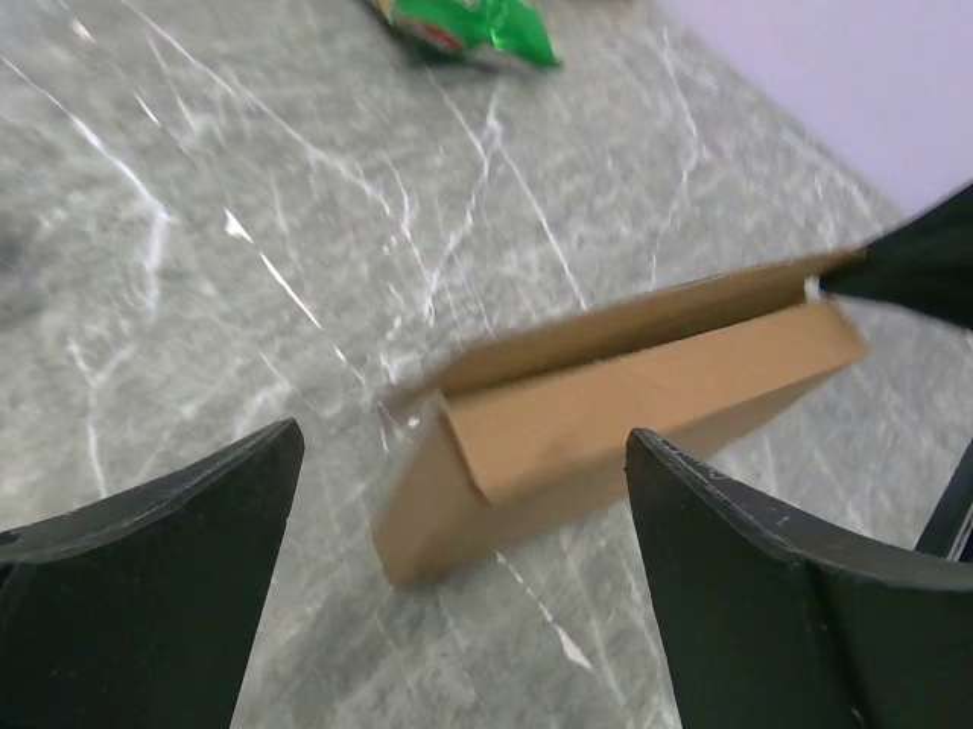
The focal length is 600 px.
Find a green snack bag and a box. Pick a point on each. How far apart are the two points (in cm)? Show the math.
Green snack bag: pixel (453, 26), depth ≈ 44.4 cm
Box: pixel (694, 363), depth ≈ 22.3 cm
Gap in the image plane ≈ 27.5 cm
Depth gap = 44.4 - 22.3 = 22.1 cm
Straight-line distance = √(gap in the image plane² + depth gap²) = √(27.5² + 22.1²) = 35.3 cm
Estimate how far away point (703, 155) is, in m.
0.556
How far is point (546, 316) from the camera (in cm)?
39.3
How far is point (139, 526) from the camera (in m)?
0.083
